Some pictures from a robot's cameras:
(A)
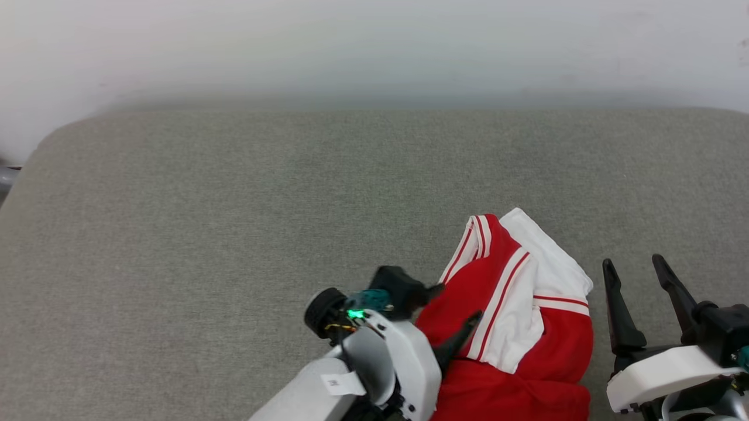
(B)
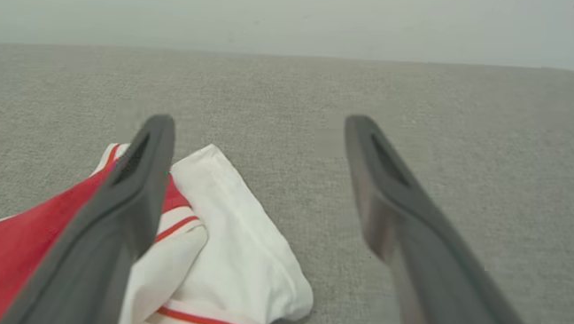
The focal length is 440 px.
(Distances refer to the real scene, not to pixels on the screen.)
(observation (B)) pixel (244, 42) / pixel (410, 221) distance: 22.4 inches.
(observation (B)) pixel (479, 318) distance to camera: 2.6 inches.
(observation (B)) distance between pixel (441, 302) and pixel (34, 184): 11.5 inches.
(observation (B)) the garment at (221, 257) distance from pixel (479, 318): 7.4 inches.
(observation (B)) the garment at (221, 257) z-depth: 9.5 inches.
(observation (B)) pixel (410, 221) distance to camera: 3.1 inches.
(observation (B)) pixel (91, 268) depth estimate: 2.8 inches.
